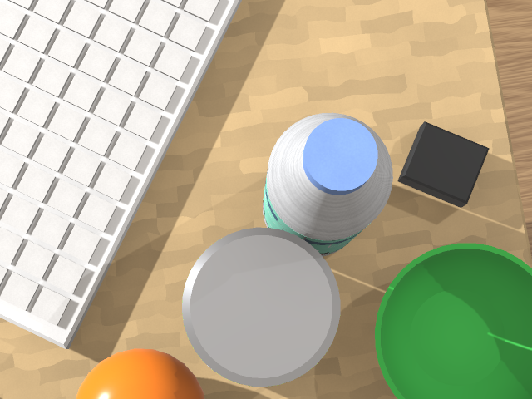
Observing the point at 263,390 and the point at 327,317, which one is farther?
the point at 263,390

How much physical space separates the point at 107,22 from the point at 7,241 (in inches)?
5.33

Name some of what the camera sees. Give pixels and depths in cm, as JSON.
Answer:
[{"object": "bowl", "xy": [458, 326], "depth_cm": 60.3}, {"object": "bottle", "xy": [327, 180], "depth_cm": 43.5}]

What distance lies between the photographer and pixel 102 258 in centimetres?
59.4

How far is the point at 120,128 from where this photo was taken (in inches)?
23.76

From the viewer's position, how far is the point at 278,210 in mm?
489

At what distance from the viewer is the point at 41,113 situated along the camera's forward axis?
60.1cm

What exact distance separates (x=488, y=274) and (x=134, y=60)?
232 mm

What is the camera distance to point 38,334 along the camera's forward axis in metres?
0.589

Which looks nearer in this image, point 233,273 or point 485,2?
point 233,273

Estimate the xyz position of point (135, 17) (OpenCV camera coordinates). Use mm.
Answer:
(-74, -103, 609)

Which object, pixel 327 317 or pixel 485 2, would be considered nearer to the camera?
pixel 327 317

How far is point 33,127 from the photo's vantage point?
23.72 inches

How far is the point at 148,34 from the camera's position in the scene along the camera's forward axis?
0.611 m

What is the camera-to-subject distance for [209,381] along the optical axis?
600mm

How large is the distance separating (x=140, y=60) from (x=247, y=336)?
19.0 centimetres

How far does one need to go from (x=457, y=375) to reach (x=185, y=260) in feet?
0.542

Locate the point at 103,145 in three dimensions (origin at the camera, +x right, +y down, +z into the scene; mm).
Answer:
(-91, -30, 599)
